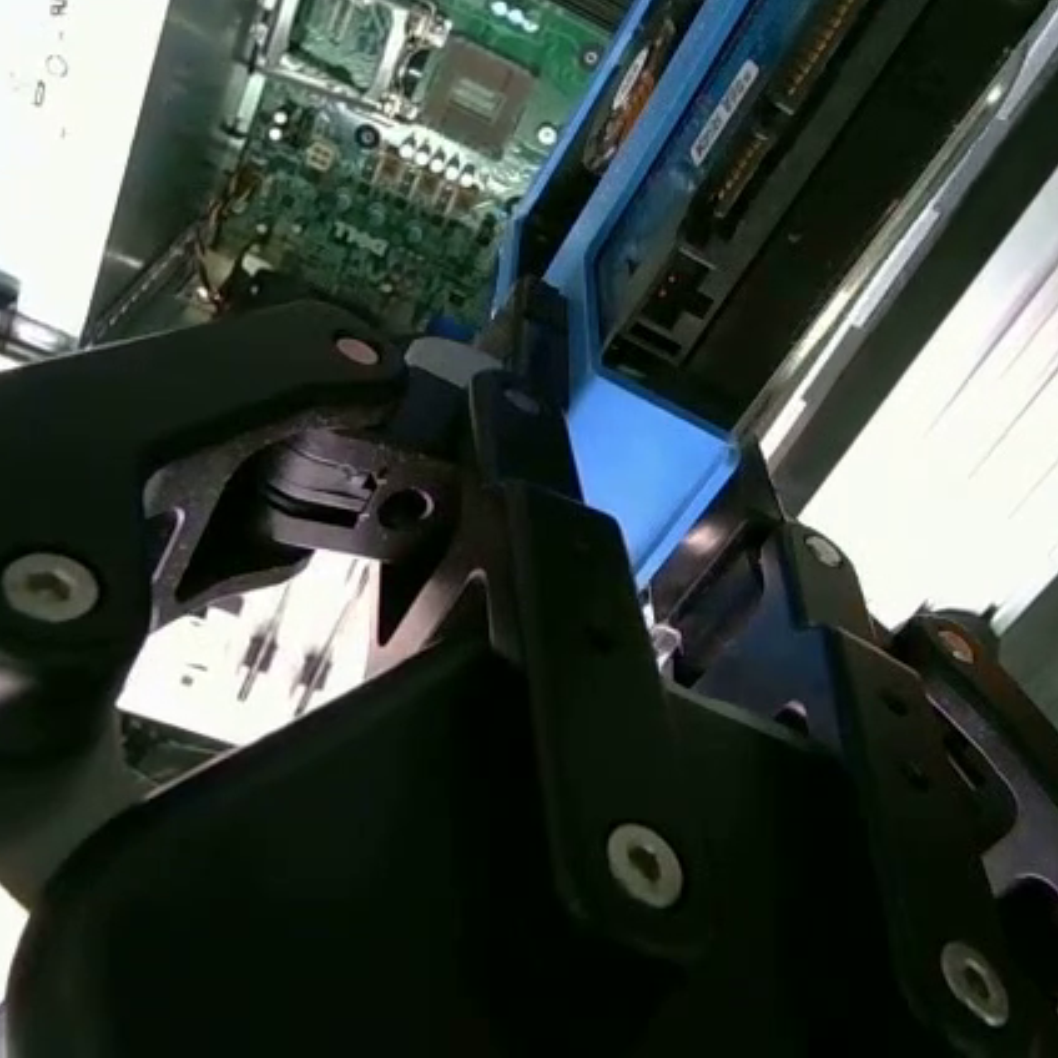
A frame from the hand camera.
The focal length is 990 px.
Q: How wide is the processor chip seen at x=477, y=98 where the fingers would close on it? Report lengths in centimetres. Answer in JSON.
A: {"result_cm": 4.1}
